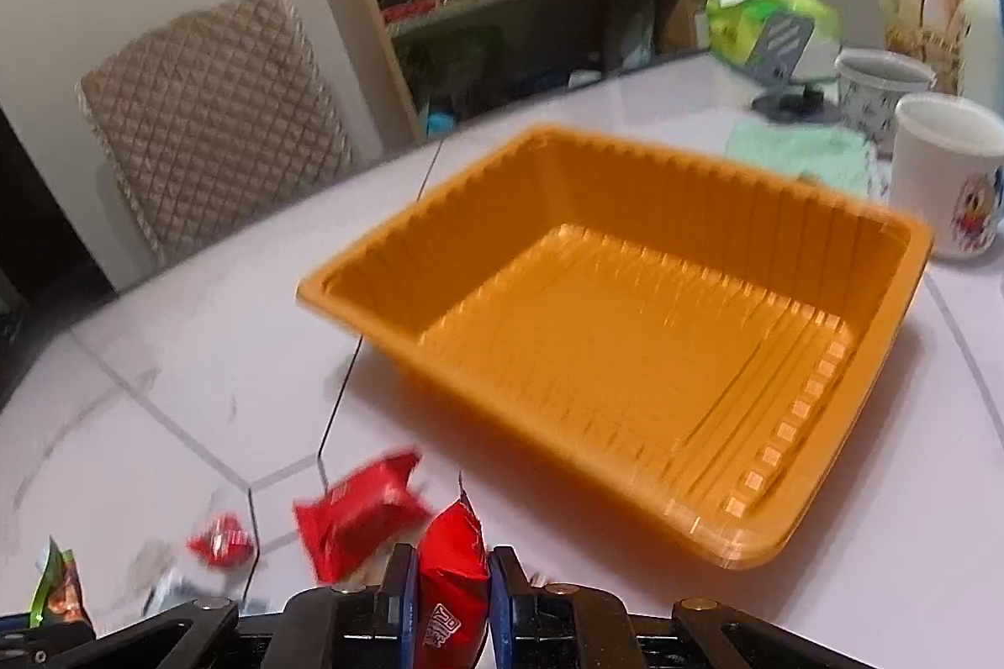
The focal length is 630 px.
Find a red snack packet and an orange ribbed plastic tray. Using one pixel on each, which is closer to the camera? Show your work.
Red snack packet: at (371, 503), depth ≈ 26.7 cm
Orange ribbed plastic tray: at (684, 324), depth ≈ 32.7 cm
Compare the depths: 26.7 < 32.7
Closer: red snack packet
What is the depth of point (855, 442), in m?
0.25
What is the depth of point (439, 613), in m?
0.13
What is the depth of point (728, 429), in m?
0.28
